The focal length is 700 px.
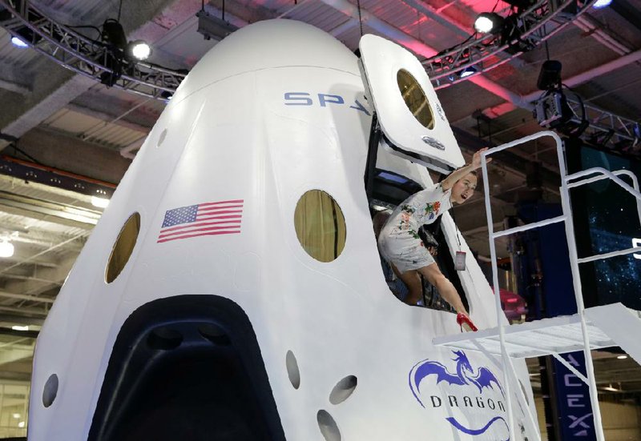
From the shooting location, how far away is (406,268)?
16.5 feet

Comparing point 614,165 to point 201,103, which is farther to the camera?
point 614,165

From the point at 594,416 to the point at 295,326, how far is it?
172 centimetres

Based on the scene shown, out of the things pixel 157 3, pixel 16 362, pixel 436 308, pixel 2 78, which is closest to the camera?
pixel 436 308

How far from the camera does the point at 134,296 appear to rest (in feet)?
14.4

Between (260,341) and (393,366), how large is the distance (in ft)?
2.81

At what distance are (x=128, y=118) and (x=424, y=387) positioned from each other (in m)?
10.6

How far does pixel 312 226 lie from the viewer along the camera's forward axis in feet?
15.4

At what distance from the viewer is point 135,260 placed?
4602 mm

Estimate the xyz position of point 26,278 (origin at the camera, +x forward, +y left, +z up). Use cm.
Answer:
(1903, 799, -157)

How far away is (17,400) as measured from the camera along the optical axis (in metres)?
23.9

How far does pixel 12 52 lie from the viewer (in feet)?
37.8

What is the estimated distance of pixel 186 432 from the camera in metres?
4.51

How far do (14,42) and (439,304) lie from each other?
22.4ft

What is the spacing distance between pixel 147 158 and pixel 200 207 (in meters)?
1.15

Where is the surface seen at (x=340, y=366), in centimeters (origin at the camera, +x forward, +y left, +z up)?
(418, -12, -87)

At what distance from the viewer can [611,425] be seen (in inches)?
1241

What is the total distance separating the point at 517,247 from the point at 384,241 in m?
10.7

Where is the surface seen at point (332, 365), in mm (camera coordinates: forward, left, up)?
(4156, -74, -862)

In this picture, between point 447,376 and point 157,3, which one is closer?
point 447,376

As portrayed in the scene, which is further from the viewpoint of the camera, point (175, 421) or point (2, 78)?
point (2, 78)

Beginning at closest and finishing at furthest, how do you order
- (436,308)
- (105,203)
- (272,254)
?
(272,254), (436,308), (105,203)

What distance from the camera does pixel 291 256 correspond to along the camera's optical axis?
4441mm
